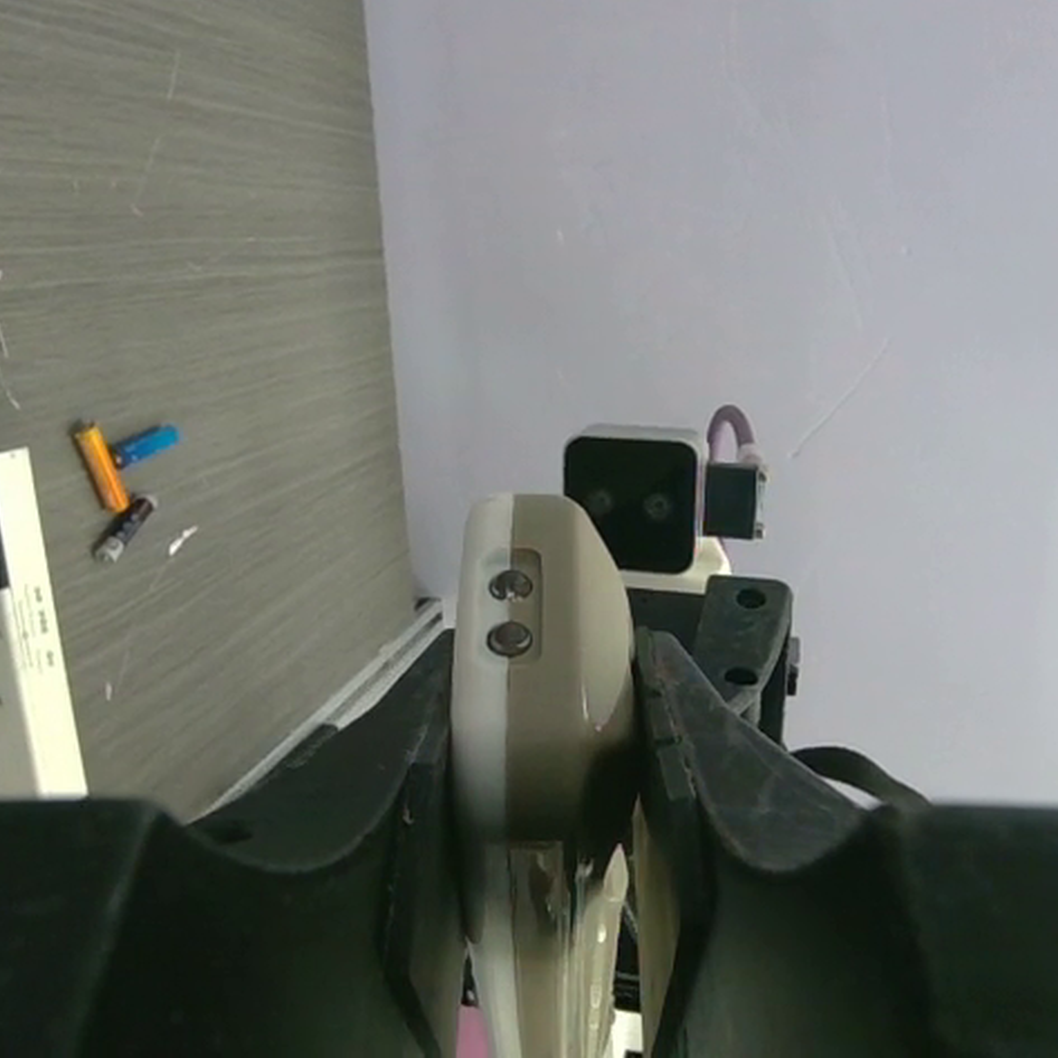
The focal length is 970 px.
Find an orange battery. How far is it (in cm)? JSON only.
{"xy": [92, 444], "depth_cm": 43.6}
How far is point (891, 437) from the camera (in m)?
0.72
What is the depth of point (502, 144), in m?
0.72
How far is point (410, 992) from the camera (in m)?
0.08
